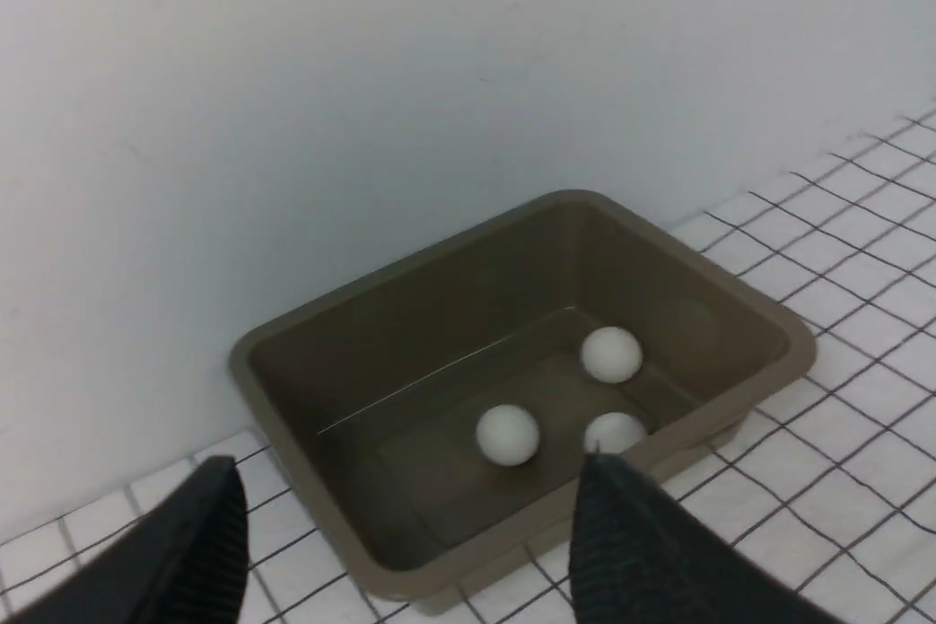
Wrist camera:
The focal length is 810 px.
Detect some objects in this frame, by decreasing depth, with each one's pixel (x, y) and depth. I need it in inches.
brown plastic bin: [370, 394], 23.1 in
white ball: [610, 355], 22.0 in
white ball: [507, 435], 20.2 in
white ball: [610, 433], 19.9 in

